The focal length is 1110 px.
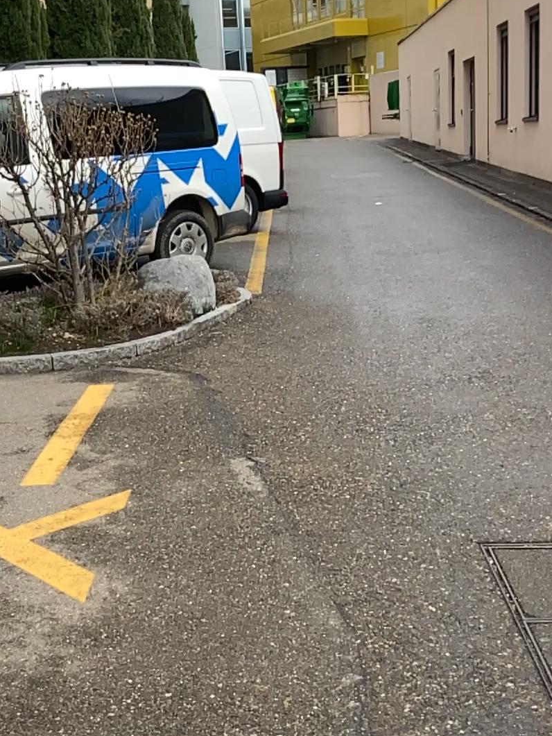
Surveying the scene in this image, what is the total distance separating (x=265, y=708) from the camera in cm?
285

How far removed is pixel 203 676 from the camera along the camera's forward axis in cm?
301

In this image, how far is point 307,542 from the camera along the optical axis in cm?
394

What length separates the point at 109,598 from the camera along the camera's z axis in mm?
3505

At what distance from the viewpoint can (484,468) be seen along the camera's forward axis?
4652 millimetres

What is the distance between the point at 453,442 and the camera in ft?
16.4

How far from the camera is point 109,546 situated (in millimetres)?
3913

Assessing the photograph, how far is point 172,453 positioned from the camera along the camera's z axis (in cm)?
496

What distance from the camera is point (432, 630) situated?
3.27m
